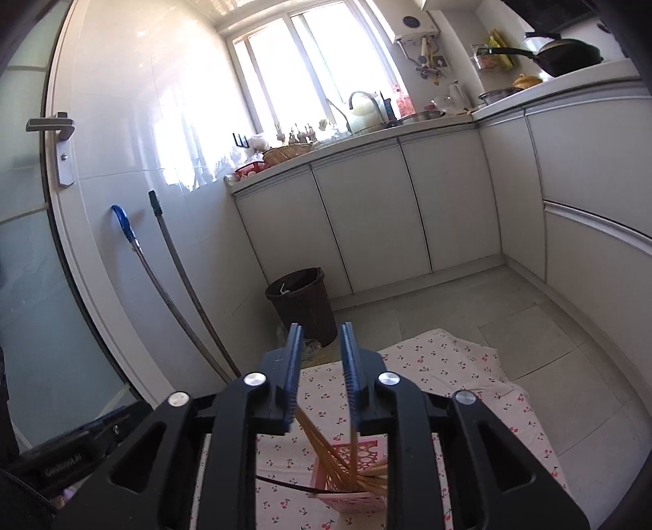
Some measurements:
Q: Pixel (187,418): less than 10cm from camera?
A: yes
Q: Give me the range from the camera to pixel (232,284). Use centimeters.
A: 97.8cm
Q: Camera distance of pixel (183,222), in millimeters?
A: 769mm
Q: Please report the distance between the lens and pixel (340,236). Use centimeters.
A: 113.0cm
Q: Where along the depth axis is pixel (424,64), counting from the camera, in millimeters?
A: 1113mm
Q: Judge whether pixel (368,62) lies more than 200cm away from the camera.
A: no
